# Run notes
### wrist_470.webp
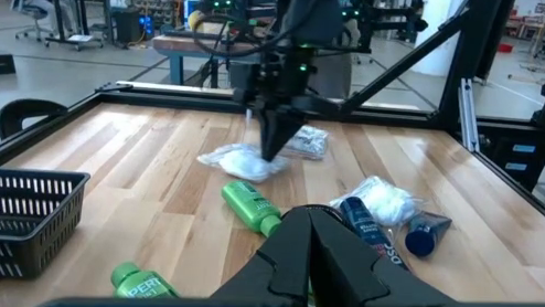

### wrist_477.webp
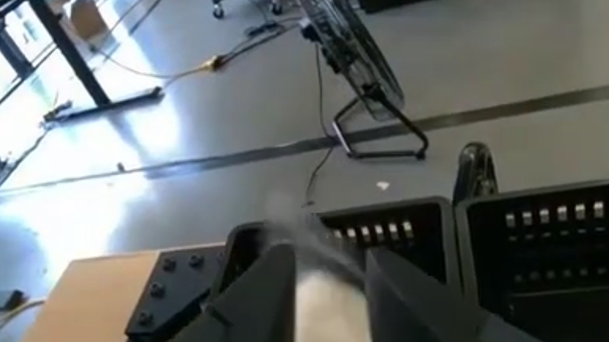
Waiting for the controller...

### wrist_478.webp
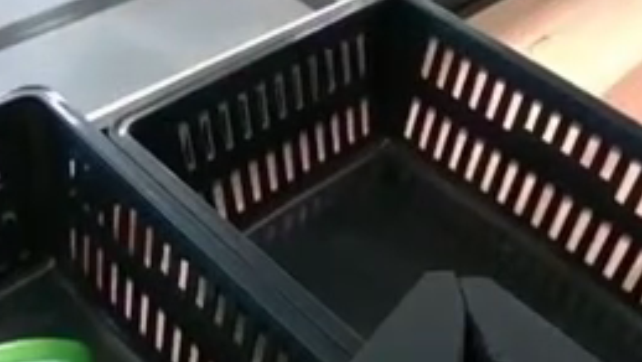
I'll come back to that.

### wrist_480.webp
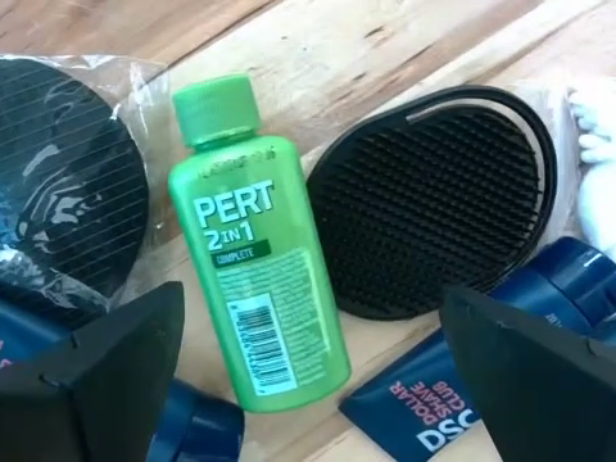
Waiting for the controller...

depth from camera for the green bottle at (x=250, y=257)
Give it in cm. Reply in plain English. The camera is 11.3 centimetres from the green bottle at (x=250, y=257).
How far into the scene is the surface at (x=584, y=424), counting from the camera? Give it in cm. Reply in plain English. About 6.6 centimetres from the camera.
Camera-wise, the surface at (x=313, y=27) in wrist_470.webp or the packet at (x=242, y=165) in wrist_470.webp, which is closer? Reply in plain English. Going with the surface at (x=313, y=27) in wrist_470.webp.
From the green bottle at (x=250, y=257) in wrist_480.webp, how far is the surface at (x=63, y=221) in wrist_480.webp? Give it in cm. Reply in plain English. Close to 5.5 centimetres.
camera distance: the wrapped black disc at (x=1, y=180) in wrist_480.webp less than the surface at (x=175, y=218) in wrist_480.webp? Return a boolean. true
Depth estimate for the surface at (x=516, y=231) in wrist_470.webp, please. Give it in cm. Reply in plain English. Close to 42.8 centimetres.
